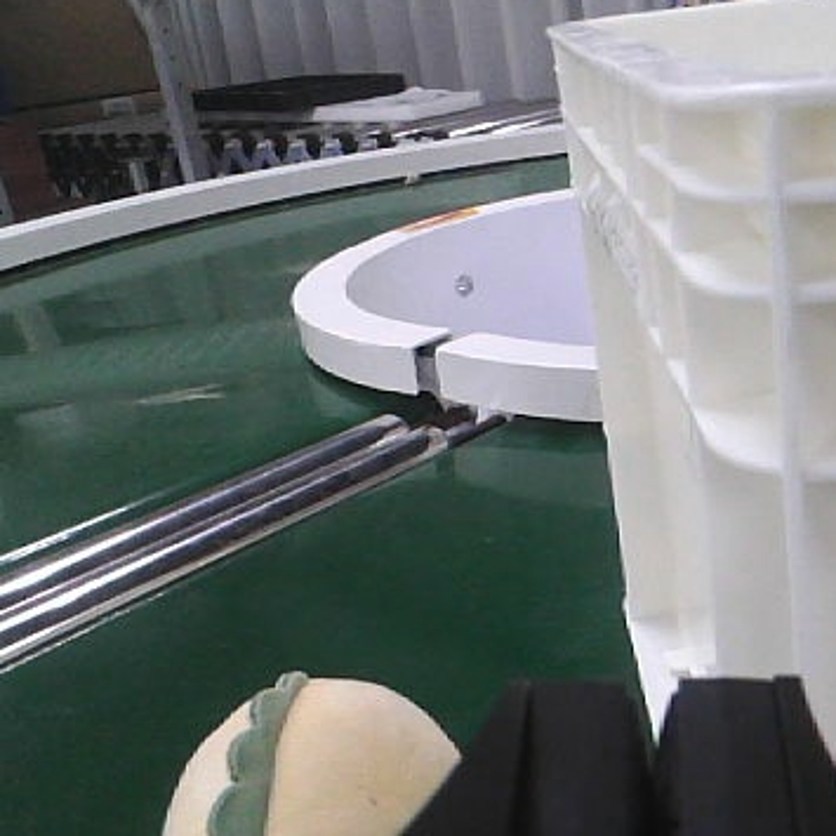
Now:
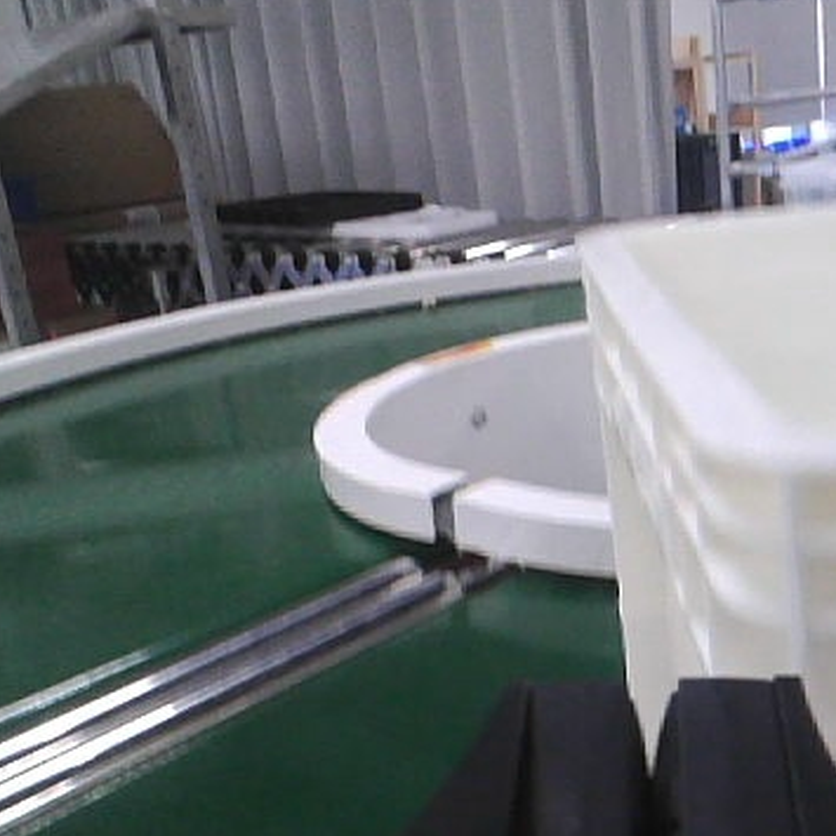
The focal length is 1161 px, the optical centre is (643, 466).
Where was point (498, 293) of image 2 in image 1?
[482, 167]
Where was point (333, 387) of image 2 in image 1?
[314, 259]
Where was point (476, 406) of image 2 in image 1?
[462, 274]
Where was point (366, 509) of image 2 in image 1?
[347, 367]
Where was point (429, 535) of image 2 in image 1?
[413, 390]
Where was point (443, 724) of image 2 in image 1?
[430, 564]
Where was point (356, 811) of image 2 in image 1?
[341, 645]
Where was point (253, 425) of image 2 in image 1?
[232, 296]
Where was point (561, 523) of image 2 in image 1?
[548, 370]
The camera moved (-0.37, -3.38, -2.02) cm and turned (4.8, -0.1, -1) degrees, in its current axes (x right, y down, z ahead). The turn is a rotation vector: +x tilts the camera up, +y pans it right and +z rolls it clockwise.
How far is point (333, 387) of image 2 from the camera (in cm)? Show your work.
Same point in image 1: (314, 259)
Lens distortion: small
Without the rotation = (314, 259) rotated by (-4.8, 0.1, 1) degrees = (323, 353)
Shift in y = 353 - 387 = -34 px
Pixels from centre = 353 - 466 = -113 px
Depth = (focal length * move down - pixels from centre * move ahead) / shift = (1161 * (-3.38) - (-113) * (-2.02)) / (-34) = (-3924.18 - 228.26) / (-34) = -4152.44 / (-34) = 122.1 cm
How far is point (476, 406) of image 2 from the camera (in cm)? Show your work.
Same point in image 1: (462, 274)
Lens distortion: small
Without the rotation = (462, 274) rotated by (-4.8, 0.1, 1) degrees = (468, 370)
Shift in y = 370 - 406 = -36 px
Pixels from centre = 370 - 466 = -96 px
Depth = (focal length * move down - pixels from centre * move ahead) / shift = (1161 * (-3.38) - (-96) * (-2.02)) / (-36) = (-3924.18 - 193.92) / (-36) = -4118.1 / (-36) = 114.4 cm
